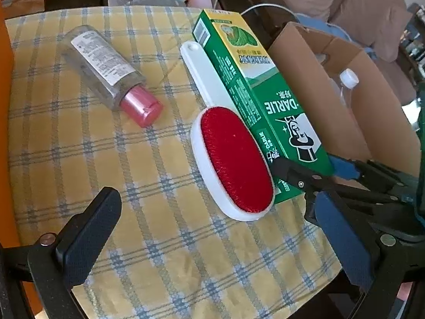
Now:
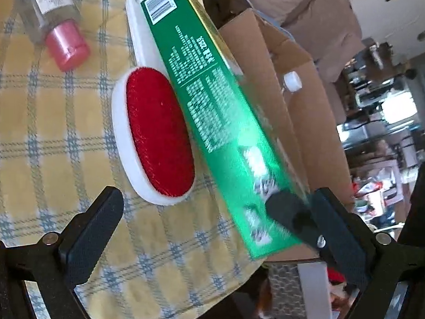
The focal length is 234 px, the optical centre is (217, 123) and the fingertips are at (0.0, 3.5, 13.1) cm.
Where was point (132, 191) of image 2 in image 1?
[222, 213]
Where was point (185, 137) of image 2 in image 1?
[260, 159]
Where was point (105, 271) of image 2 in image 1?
[206, 283]
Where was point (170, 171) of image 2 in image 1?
[251, 191]
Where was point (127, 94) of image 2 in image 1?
[202, 133]
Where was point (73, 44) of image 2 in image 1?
[147, 104]
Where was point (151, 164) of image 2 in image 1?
[234, 188]
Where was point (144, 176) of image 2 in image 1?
[229, 200]
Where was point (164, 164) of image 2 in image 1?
[245, 185]
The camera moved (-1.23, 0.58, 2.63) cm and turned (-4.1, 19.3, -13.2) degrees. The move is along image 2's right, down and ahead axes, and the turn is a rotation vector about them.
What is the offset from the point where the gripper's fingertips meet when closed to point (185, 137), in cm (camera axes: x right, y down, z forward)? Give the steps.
Same point in image 1: (260, 159)
Lens distortion: too large to triangulate
Depth by eye ≈ 18.0 cm
Right of the camera = (x - centre x) * depth / focal length = (185 - 217) * 18.0 / 234 = -2.5 cm
Down from the camera = (y - centre y) * depth / focal length = (137 - 123) * 18.0 / 234 = 1.1 cm
Offset = (right, down, depth) - fingertips = (-2.5, 1.1, 18.0) - (0.0, 3.5, 13.1) = (-2.5, -2.4, 4.9) cm
Between the fingers? no
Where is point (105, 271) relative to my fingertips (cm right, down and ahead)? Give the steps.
Same point in image 1: (206, 283)
Lens distortion: too large to triangulate
Depth by eye ≈ 11.8 cm
Right of the camera ≈ -7.3 cm
Down from the camera ≈ 9.8 cm
Offset = (right, down, depth) - fingertips = (-7.3, 9.8, 11.8) - (0.0, 3.5, 13.1) = (-7.3, 6.3, -1.3) cm
Between the fingers? no
